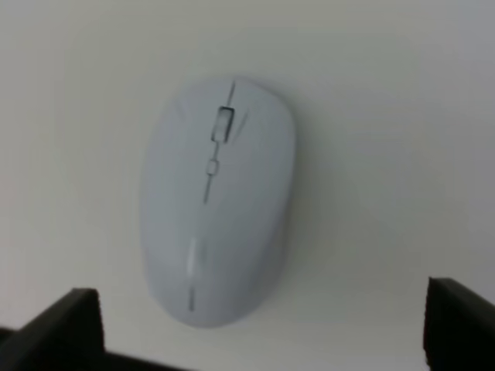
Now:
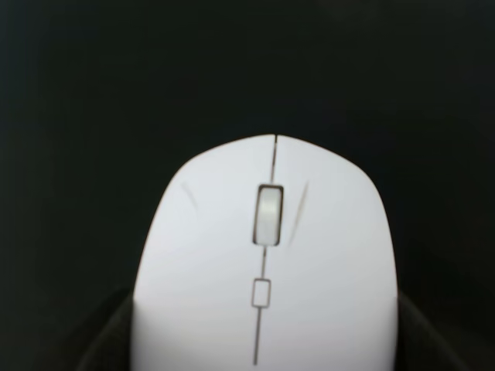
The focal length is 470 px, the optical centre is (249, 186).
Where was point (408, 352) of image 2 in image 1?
on the gripper
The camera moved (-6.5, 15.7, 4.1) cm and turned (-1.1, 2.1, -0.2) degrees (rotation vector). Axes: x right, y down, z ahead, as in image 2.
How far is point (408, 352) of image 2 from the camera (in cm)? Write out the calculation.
Same point in image 1: it moves with the camera, so can't triangulate
Estimated depth ≈ 11.1 cm
